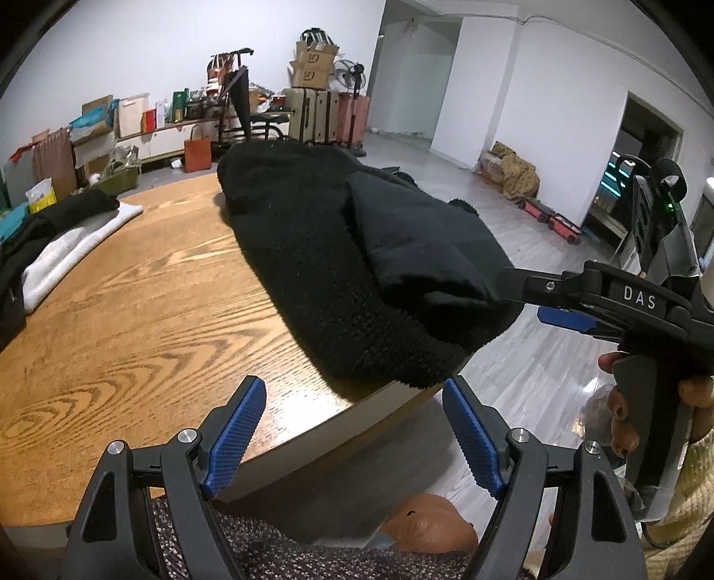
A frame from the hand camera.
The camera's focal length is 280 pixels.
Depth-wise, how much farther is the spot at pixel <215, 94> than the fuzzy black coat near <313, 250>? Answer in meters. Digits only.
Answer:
1.11
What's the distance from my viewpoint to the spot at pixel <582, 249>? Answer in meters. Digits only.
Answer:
2.16
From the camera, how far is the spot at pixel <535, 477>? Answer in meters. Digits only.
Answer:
0.05
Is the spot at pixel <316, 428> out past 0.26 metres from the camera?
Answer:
no
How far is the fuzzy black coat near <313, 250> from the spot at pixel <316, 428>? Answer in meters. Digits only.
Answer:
0.17
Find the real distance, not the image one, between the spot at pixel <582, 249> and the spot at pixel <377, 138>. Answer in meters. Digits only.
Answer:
3.22
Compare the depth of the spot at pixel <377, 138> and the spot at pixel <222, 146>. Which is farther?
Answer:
spot at pixel <377, 138>
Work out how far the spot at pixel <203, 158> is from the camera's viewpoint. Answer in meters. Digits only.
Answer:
1.70
